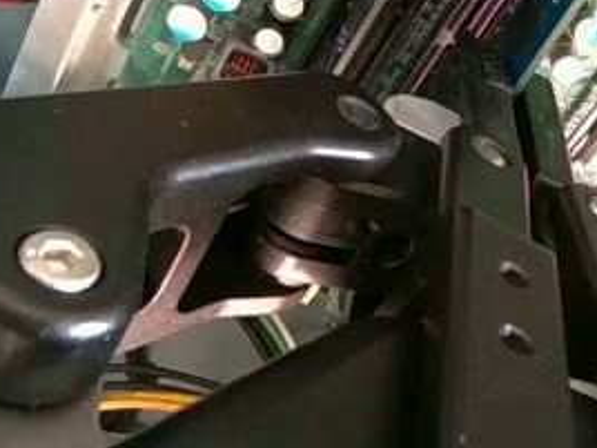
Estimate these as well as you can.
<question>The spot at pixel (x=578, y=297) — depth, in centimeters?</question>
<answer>It's roughly 11 cm from the lens.</answer>
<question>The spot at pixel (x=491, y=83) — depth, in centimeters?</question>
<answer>It's roughly 15 cm from the lens.</answer>
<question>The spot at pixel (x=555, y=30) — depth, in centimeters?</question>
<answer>It's roughly 15 cm from the lens.</answer>
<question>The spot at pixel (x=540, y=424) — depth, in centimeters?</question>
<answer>It's roughly 8 cm from the lens.</answer>
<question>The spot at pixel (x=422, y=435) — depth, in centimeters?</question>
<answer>It's roughly 8 cm from the lens.</answer>
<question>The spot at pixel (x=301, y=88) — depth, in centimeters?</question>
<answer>It's roughly 12 cm from the lens.</answer>
